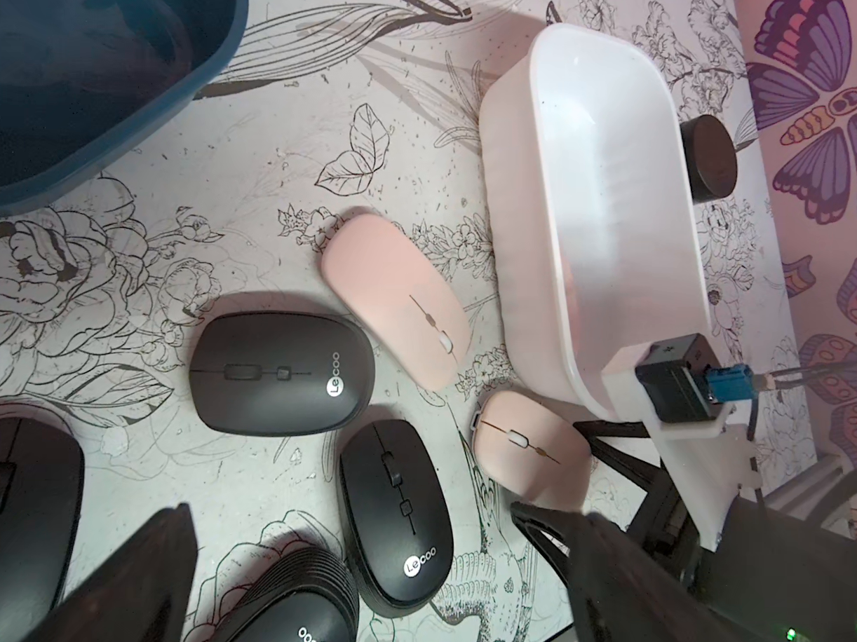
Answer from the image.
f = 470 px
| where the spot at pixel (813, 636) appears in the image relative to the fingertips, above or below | Below. |
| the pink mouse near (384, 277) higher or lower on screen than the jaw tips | Higher. |
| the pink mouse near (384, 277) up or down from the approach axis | Down. |
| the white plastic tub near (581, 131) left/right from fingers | Right by 166 millimetres. |
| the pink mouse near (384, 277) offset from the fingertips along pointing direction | 180 millimetres. |
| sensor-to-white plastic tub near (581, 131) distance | 397 millimetres. |
